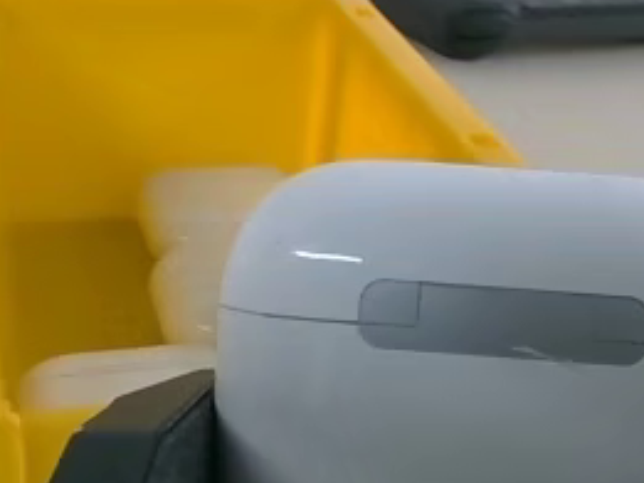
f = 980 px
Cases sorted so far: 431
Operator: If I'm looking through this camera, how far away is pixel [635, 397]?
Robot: about 8 centimetres
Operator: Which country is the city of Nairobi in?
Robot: Nairobi is in Kenya.
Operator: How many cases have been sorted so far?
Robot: 431 cases
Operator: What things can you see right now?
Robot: A glossy white case, a yellow bin with whitish items inside, a dark gripper part and a black object
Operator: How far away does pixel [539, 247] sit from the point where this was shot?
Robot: about 8 centimetres
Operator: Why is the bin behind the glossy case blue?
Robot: It isn't blue; it's yellow.
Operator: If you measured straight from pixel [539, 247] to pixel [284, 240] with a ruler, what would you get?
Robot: about 2 centimetres
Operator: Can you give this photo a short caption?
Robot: Glossy white case up close by a bin
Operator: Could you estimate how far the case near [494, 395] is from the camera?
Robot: about 8 centimetres
